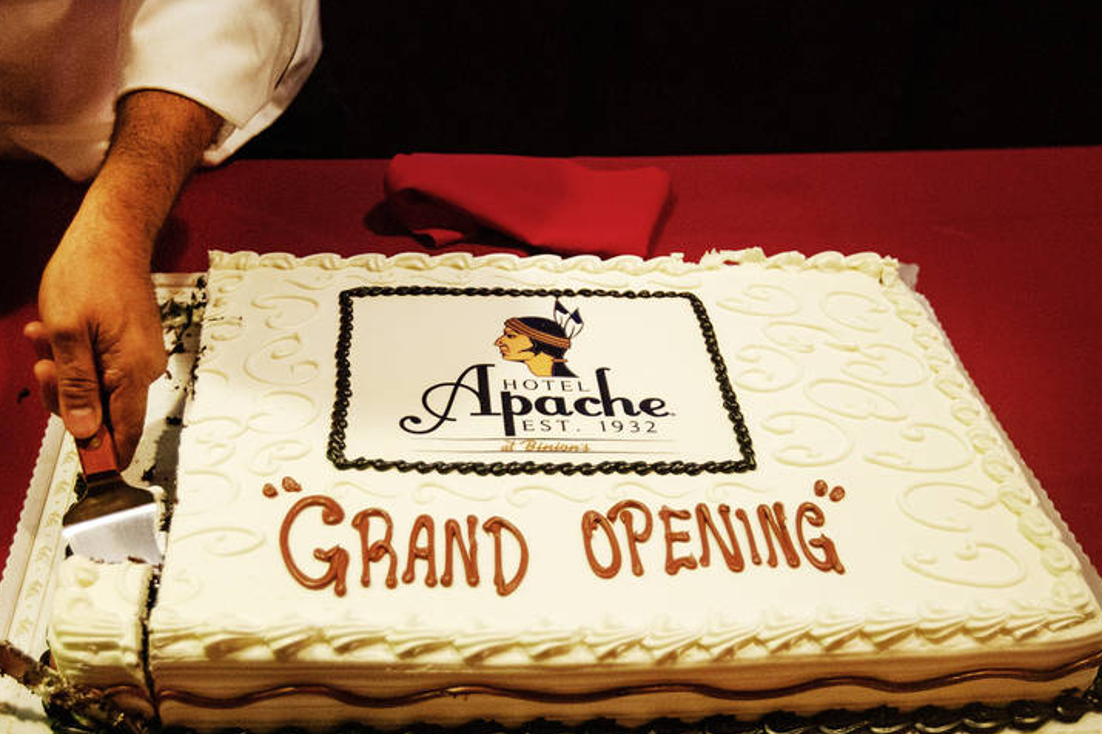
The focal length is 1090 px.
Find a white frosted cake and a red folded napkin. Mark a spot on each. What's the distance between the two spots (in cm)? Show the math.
White frosted cake: pixel (587, 501), depth ≈ 62.8 cm
Red folded napkin: pixel (526, 202), depth ≈ 89.7 cm
Offset in the image plane ≈ 22.4 cm
Depth offset = 89.7 - 62.8 = 26.9 cm
Distance = √(offset in the image plane² + depth offset²) = √(22.4² + 26.9²) = 35.0 cm
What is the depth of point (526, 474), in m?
0.640
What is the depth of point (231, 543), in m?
0.602
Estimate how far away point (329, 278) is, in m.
0.771
